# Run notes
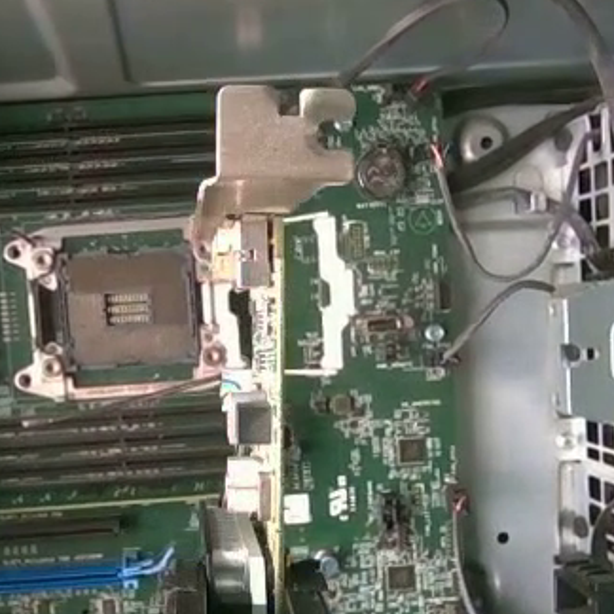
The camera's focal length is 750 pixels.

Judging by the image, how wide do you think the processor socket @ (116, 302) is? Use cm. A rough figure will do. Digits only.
8
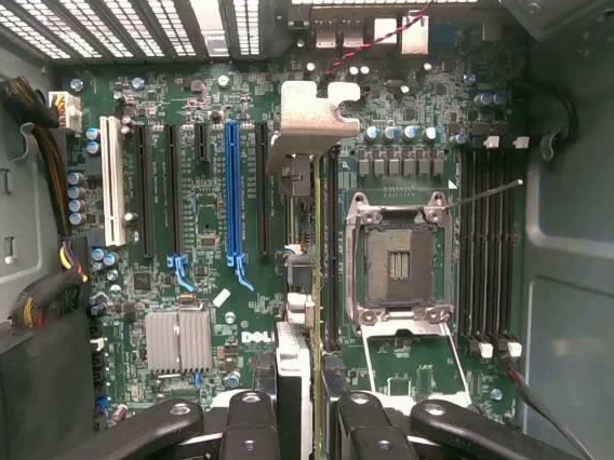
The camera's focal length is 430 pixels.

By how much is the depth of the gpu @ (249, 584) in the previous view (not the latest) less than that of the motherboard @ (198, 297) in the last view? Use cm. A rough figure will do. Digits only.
16
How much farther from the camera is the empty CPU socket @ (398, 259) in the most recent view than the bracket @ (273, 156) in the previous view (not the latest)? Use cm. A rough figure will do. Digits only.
17
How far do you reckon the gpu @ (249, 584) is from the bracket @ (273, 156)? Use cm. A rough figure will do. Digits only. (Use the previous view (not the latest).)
8
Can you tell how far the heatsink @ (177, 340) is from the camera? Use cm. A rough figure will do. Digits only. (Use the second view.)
30
